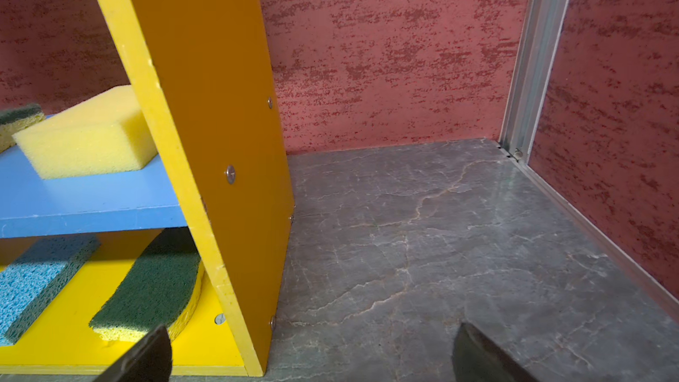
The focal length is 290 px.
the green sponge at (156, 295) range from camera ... 23.7 centimeters
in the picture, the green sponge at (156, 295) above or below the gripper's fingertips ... above
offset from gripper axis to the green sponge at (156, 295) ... 12.5 centimeters to the left; 9.7 centimeters down
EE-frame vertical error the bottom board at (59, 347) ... 13.4 centimeters down
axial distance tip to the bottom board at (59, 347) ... 9.1 centimeters
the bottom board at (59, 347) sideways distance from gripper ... 20.6 centimeters to the left
